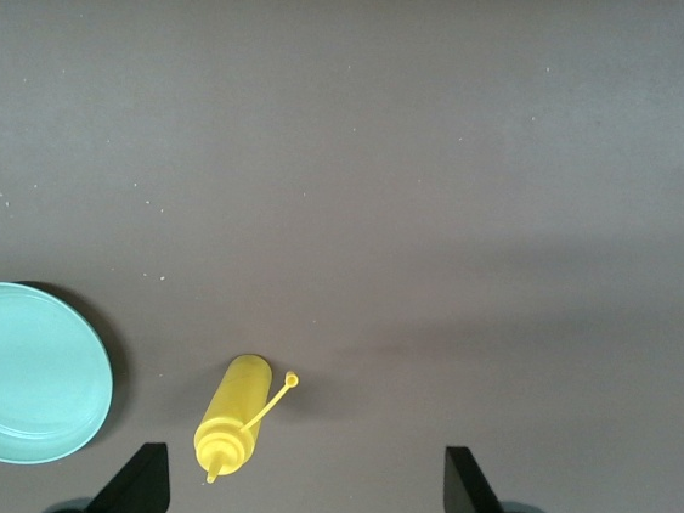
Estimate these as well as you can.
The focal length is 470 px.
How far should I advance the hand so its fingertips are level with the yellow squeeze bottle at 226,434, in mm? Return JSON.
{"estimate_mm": 191}
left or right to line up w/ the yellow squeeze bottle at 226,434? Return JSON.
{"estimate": "left"}
